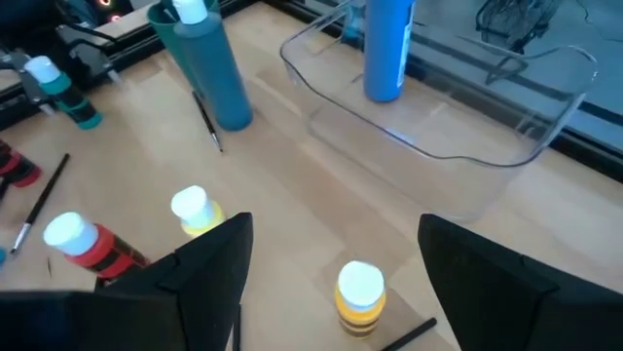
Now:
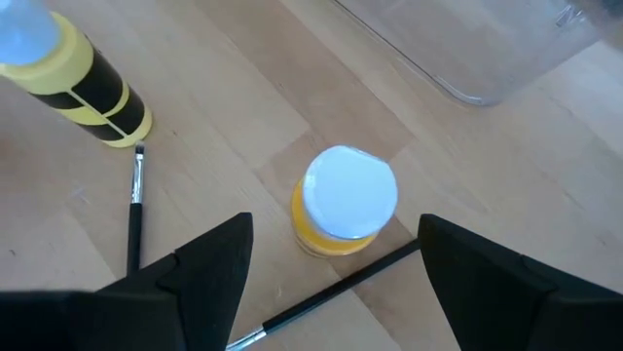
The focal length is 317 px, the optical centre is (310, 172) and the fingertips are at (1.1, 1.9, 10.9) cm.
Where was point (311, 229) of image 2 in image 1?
[346, 304]
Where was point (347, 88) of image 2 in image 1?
[369, 219]
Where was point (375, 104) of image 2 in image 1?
[389, 229]
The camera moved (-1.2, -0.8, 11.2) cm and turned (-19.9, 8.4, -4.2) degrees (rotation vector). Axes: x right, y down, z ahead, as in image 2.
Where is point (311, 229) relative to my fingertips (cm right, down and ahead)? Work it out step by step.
Same point in image 1: (346, 304)
Lens distortion: small
Corrected for the turn = (346, 304) rotated by (19.9, -8.4, 4.2) degrees = (293, 187)
Parallax in y = 187 − 229 = -42 px
Pixels from centre = 187 − 172 = 15 px
Depth = (focal length × move down − pixels from centre × move ahead) ÷ parallax = (317 × (-0.8) − 15 × 11.2) ÷ (-42) = (-253.6 − 168) ÷ (-42) = -421.6 ÷ (-42) = 10.0 cm
Right of the camera = (x − centre x) × depth ÷ focal length = (311 − 310) × 10.0 ÷ 317 = 0.0 cm
Down from the camera = (y − centre y) × depth ÷ focal length = (229 − 172) × 10.0 ÷ 317 = 1.8 cm
Offset = (right, down, depth) − fingertips = (0.0, 1.8, 10.0) − (1.1, 1.9, 10.9) = (-1.1, -0.1, -0.9) cm
Between the fingers? yes
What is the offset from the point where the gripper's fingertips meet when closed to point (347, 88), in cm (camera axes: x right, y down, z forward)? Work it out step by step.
Same point in image 1: (369, 219)
Lens distortion: small, but there's too little parallax to triangulate reliably
Depth ≈ 21.1 cm
Right of the camera = (x − centre x) × depth ÷ focal length = (347 − 310) × 21.1 ÷ 317 = 2.5 cm
Down from the camera = (y − centre y) × depth ÷ focal length = (88 − 172) × 21.1 ÷ 317 = -5.6 cm
Offset = (right, down, depth) − fingertips = (2.5, -5.6, 21.1) − (1.1, 1.9, 10.9) = (1.4, -7.5, 10.2) cm
Between the fingers? no
